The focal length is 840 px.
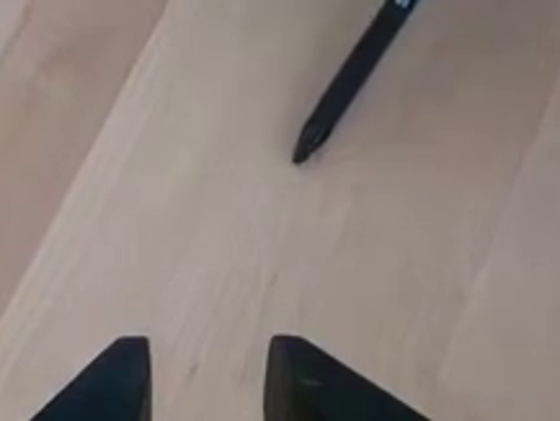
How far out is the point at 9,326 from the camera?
0.908 feet

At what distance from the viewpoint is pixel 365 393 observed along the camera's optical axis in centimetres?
9.1

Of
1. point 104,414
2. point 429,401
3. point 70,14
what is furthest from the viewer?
point 70,14

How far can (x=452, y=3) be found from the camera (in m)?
0.329

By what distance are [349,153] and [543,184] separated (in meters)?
0.068

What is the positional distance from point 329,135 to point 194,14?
69mm

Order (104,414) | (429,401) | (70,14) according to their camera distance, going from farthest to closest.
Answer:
(70,14), (429,401), (104,414)

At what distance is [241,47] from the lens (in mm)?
316

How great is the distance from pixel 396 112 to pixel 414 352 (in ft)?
0.283

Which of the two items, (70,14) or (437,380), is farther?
(70,14)

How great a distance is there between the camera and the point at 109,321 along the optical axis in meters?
0.281

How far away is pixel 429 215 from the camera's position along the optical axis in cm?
30.5

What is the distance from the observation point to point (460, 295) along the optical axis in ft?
0.977

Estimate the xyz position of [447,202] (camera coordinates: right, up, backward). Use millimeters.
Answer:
(57, 2, -307)

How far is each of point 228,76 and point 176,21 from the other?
0.029 meters

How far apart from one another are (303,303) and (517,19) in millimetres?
134

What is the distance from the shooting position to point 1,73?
11.92 inches

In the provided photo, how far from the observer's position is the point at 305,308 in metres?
0.290

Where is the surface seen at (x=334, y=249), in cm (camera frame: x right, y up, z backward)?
(1.7, -1.4, -29.7)

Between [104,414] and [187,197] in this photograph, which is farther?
[187,197]

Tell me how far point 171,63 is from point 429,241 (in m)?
0.112

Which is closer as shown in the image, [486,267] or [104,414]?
[104,414]

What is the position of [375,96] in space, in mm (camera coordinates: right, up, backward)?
(33, 41, -315)
